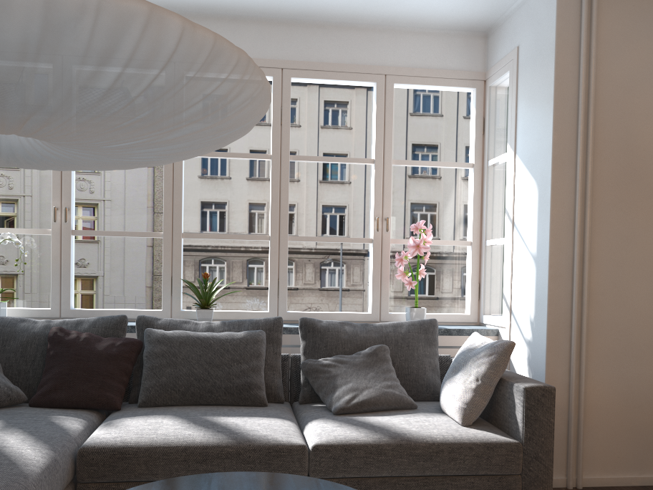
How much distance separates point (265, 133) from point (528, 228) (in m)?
56.8

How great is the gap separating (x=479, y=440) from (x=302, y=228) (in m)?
55.7

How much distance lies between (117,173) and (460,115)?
1223 inches

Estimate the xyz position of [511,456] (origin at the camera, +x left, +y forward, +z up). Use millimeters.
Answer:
(-817, 2741, -932)

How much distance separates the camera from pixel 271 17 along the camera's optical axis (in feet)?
13.8

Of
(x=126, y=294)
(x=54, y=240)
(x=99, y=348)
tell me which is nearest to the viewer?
(x=99, y=348)

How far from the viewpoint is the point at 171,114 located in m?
1.54

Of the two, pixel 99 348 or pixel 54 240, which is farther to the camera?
pixel 54 240

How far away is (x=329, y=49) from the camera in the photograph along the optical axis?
4.29 metres

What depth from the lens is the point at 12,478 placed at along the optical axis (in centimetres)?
202

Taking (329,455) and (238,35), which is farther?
(238,35)

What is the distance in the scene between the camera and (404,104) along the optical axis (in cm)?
5492

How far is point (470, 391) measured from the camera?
2.98m

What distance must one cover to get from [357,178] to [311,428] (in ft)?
182

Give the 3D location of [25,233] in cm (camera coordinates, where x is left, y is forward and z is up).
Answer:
(189, 397, 7)

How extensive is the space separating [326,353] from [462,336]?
100cm

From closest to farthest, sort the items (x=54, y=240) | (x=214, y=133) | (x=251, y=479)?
(x=214, y=133) → (x=251, y=479) → (x=54, y=240)

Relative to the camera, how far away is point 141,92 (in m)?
1.41

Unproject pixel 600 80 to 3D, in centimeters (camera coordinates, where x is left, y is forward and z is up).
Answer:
(-147, 351, 88)

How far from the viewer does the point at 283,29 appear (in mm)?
4254

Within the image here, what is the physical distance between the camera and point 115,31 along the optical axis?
1.25 metres

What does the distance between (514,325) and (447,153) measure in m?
51.6

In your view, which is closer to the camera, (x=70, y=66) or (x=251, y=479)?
(x=70, y=66)
